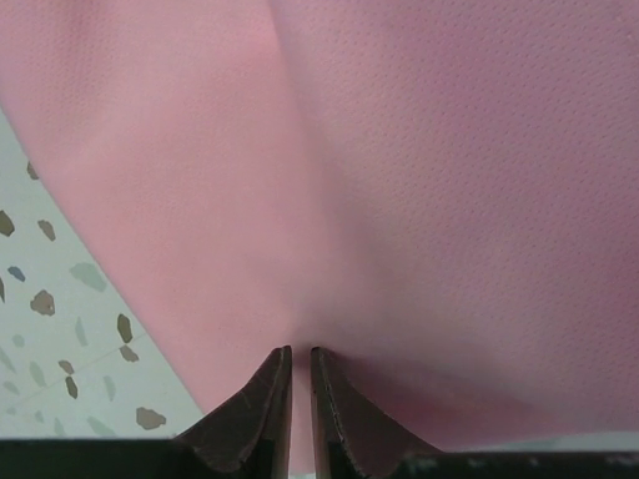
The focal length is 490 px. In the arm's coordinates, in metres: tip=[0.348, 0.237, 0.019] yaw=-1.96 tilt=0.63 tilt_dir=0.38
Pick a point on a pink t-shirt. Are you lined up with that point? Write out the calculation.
Pink t-shirt: at (419, 155)
Where the gripper would land, going straight down: (303, 356)
Gap right in the image ≈ 0.032 m
Gap up in the image ≈ 0.063 m
Image right, in the arm's axes = (cos(yaw), sin(yaw)) = (cos(-1.96), sin(-1.96)) = (-0.379, -0.925)
Image up, in the arm's axes = (-sin(yaw), cos(yaw)) = (0.925, -0.379)
Move = gap right × image right + gap up × image up = 0.032 × (-0.379, -0.925) + 0.063 × (0.925, -0.379) = (0.046, -0.053) m
New position = tip + move = (0.348, 0.237) + (0.046, -0.053) = (0.394, 0.184) m
Length of the move = √(0.046² + (-0.053)²) = 0.070 m
Lined up (within 0.02 m)? 0.070 ≥ 0.02, so no
